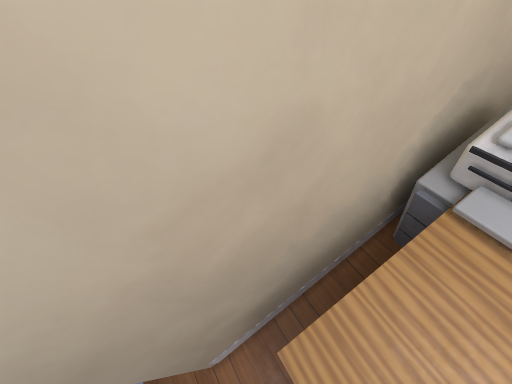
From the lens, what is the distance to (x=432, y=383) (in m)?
0.704

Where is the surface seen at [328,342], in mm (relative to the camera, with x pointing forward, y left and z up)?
(835, -260, -539)

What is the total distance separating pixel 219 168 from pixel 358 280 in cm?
145.9

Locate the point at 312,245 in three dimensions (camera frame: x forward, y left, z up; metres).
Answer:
(1.115, -0.270, -0.256)

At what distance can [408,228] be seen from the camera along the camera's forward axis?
51.31 inches

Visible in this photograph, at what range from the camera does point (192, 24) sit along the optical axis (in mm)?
306

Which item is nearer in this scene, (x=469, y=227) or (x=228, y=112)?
(x=228, y=112)

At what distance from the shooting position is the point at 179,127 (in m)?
0.386

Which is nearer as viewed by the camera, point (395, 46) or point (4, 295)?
point (4, 295)

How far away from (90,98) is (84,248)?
0.284m

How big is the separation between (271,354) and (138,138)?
1.629 m

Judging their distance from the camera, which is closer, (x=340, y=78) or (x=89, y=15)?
(x=89, y=15)

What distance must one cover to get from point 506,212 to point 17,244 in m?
1.325

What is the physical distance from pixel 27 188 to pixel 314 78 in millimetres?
514

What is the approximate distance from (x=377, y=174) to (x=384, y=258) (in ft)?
2.819

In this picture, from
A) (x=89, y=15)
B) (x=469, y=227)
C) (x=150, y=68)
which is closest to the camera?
(x=89, y=15)

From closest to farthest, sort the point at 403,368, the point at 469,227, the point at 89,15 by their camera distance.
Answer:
the point at 89,15 < the point at 403,368 < the point at 469,227

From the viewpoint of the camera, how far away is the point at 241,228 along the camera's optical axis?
0.682m

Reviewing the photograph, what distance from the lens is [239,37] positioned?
34.8cm

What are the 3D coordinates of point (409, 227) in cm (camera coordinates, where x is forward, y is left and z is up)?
(128.8, -84.8, -19.6)

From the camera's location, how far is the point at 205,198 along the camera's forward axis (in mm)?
523

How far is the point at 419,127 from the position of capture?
91.7 cm

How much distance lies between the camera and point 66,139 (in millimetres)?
311
